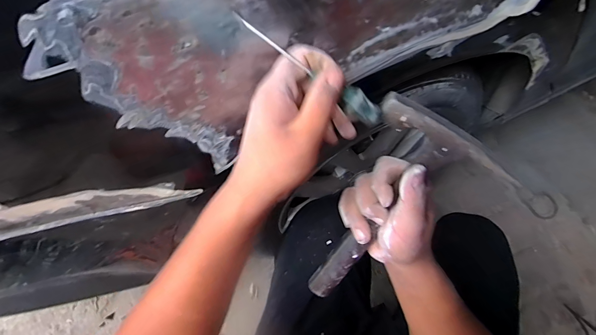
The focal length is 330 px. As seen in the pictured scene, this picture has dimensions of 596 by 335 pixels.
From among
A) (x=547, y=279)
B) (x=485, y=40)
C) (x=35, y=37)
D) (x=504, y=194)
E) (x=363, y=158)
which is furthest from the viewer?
(x=504, y=194)

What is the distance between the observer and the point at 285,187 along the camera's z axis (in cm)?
28.2

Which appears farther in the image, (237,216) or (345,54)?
(345,54)

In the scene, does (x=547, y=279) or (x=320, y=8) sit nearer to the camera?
(x=320, y=8)

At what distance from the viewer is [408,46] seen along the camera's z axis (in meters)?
0.373

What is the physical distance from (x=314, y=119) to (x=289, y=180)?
0.054 m

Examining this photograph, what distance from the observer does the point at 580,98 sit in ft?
3.953

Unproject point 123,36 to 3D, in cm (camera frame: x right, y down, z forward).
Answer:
(-14.3, -10.8, 27.3)

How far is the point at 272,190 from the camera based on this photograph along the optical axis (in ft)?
0.923

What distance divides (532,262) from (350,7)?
41.23 inches

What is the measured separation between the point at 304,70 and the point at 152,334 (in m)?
0.271

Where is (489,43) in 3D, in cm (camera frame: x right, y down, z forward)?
(26.2, -16.9, 45.5)

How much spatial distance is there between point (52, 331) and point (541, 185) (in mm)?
1541

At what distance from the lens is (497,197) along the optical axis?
108.6 cm

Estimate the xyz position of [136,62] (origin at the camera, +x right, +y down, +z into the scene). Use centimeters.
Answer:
(-13.9, -9.1, 28.8)

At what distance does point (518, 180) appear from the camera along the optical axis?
1107 millimetres

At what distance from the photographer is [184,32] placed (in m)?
0.288

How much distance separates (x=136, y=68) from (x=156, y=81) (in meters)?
0.019

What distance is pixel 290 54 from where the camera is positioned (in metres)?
0.285

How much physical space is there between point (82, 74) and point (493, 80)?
797 mm

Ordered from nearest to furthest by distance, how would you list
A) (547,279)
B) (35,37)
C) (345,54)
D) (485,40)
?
(35,37), (345,54), (485,40), (547,279)

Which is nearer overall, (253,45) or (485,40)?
(253,45)

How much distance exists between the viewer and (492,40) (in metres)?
0.444
